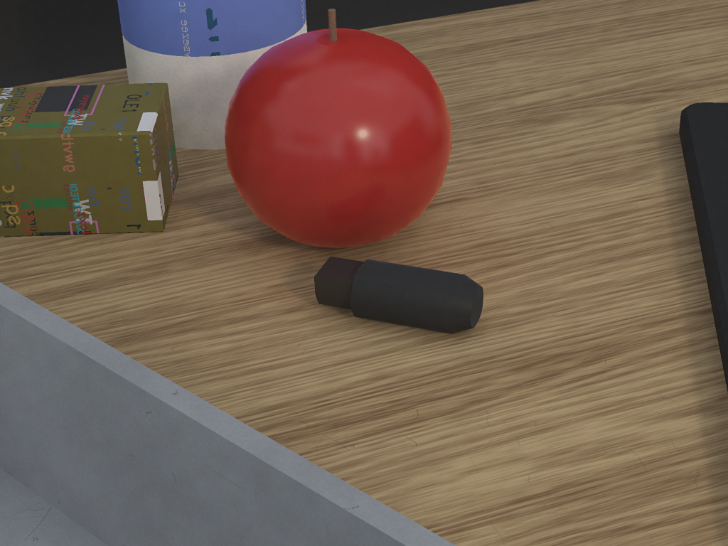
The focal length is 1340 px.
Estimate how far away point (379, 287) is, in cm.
41.9
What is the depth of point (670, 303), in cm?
43.2
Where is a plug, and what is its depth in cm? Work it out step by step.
Pixel: (401, 294)
Edge pixels: (314, 281), (482, 308)
Size in the image = √((482 − 314)² + (308 − 281)²) = 170 px
Real size ≈ 5.4 cm
Distance = focal length × real size ÷ size in the image = 1340 × 5.4 ÷ 170 = 42.6 cm
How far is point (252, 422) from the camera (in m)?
0.385
